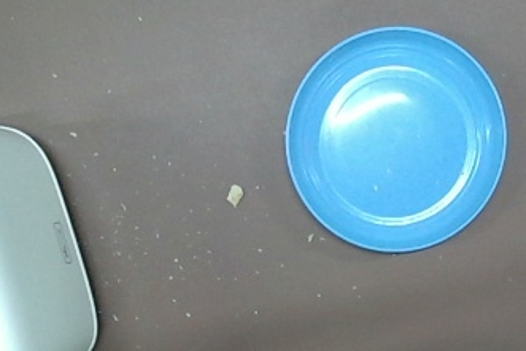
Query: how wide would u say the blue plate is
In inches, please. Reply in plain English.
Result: I'd put it at 7.8 inches.
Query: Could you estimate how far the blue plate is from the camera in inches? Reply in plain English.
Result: Somewhere near 22.2 inches.
